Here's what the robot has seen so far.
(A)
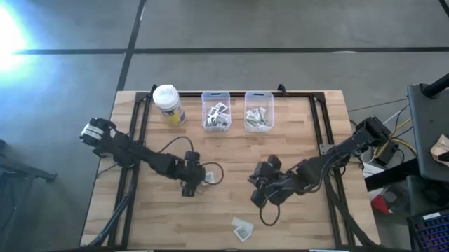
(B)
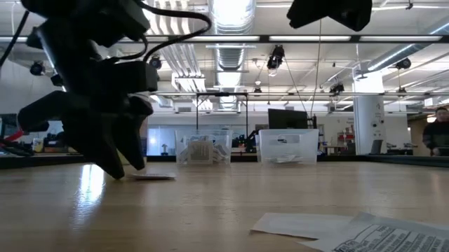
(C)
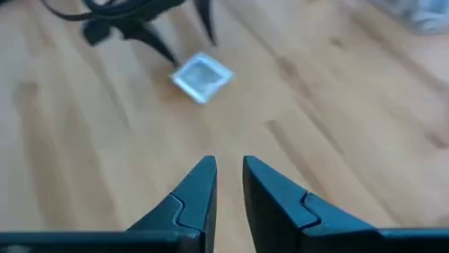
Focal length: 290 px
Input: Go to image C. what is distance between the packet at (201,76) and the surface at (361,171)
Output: approximately 19.7cm
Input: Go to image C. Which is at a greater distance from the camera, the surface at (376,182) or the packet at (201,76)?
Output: the packet at (201,76)
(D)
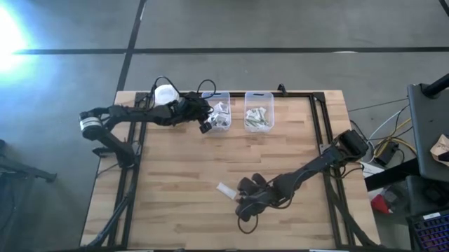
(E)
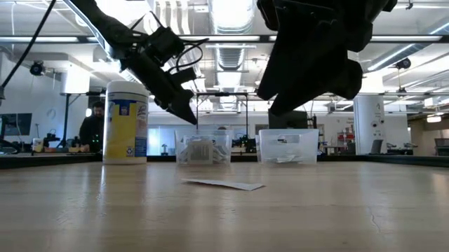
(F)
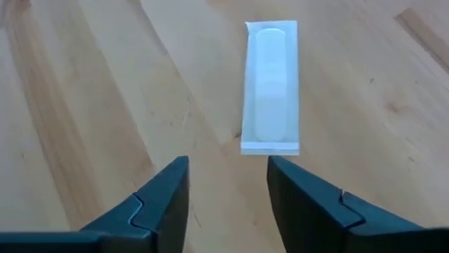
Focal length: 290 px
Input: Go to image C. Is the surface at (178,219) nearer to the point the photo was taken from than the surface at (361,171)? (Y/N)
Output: Y
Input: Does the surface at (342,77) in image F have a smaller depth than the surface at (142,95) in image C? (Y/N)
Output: Y
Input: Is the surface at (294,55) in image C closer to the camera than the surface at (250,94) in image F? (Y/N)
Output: N
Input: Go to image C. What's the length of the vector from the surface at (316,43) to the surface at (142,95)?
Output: approximately 21.6cm
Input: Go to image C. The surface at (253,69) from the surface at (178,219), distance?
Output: approximately 29.8cm
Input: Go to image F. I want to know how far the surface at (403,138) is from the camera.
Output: approximately 16.5cm
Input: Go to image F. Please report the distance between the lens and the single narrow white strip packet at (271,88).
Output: approximately 18.7cm
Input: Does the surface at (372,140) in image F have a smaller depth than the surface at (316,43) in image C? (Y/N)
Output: Y
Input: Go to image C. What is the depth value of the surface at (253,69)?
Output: approximately 34.4cm
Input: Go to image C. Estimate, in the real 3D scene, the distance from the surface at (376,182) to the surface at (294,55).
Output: approximately 16.2cm
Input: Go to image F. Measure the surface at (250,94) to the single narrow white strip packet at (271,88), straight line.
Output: approximately 1.4cm
